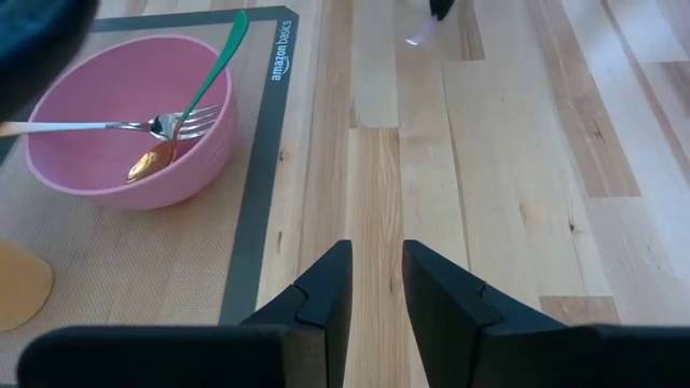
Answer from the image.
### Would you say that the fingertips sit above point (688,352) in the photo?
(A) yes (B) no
A

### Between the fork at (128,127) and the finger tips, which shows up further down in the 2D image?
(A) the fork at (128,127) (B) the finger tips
B

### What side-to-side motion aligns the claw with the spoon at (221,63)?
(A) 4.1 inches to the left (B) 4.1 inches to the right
A

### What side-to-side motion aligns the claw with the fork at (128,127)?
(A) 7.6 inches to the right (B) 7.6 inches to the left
B

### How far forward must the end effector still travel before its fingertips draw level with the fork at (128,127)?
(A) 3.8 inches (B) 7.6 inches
B

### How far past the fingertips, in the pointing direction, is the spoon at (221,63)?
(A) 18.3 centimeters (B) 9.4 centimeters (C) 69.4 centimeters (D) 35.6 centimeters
A

